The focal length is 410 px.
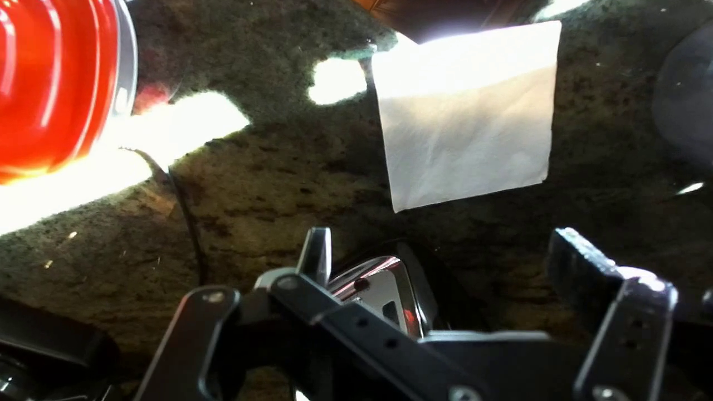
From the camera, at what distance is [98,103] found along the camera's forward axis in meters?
0.248

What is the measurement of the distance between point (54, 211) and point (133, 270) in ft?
0.282

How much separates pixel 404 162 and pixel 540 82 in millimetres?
139

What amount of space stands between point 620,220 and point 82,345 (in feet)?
1.889

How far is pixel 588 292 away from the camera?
0.131 m

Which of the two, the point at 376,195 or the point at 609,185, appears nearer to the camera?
the point at 376,195

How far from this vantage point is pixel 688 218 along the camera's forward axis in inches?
18.23

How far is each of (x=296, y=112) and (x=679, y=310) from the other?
0.974 ft

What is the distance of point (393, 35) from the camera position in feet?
1.086

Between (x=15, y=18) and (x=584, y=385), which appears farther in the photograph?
(x=15, y=18)

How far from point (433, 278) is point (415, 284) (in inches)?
2.34

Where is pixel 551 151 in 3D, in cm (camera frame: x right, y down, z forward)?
(18.8, -4.9, 39.9)

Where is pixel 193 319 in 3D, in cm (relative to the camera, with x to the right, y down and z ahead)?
(-4.0, 2.9, 10.0)

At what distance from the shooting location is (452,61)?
1.135ft

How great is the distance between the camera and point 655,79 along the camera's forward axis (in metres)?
0.377

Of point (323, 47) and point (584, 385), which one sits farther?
point (323, 47)

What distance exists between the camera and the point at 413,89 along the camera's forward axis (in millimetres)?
352

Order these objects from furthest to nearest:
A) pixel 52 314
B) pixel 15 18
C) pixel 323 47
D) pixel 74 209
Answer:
pixel 52 314
pixel 74 209
pixel 323 47
pixel 15 18

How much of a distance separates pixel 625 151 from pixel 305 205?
0.324 metres

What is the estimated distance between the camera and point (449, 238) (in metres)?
0.434

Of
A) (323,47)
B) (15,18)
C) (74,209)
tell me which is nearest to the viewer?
(15,18)

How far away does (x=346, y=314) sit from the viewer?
9.5cm

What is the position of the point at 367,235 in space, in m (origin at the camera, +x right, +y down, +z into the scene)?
(0.009, 0.034, 0.418)
